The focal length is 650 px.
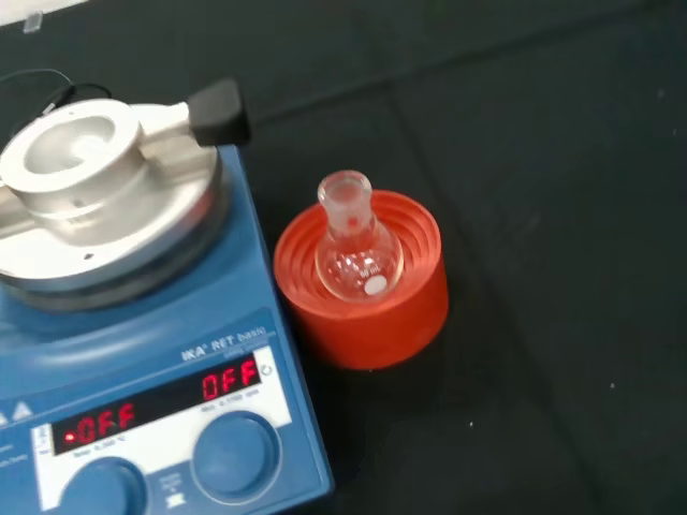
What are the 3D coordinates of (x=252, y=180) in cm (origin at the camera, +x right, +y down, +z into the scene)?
(-7.1, -5.9, 49.3)

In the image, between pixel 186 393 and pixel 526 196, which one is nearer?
pixel 186 393

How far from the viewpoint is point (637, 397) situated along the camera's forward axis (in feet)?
1.063

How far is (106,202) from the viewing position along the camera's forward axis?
34.1cm

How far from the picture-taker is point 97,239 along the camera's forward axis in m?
0.338

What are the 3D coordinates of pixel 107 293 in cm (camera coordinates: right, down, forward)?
(-12.3, 1.8, 34.0)

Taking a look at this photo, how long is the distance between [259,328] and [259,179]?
0.194 m

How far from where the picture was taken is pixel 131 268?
1.095ft

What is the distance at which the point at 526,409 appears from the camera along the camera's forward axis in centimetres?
33.1

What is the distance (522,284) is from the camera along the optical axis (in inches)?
15.04

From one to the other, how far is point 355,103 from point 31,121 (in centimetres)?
31.0

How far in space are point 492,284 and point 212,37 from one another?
420mm

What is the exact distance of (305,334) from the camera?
1.181 feet

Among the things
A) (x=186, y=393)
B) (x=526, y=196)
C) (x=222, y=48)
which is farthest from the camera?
(x=222, y=48)

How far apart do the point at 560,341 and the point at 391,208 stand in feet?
0.388

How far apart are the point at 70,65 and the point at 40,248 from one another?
39.9cm

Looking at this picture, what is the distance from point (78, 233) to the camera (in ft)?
1.118

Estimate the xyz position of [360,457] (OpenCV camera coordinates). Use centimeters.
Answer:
(0.7, 10.0, 33.0)

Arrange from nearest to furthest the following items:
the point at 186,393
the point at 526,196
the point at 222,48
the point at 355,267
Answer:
the point at 186,393 → the point at 355,267 → the point at 526,196 → the point at 222,48

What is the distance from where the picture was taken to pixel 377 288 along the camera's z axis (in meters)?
0.347

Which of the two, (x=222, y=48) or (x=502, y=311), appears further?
(x=222, y=48)

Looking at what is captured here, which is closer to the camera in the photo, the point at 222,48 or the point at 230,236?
the point at 230,236

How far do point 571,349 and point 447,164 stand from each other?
0.169 m
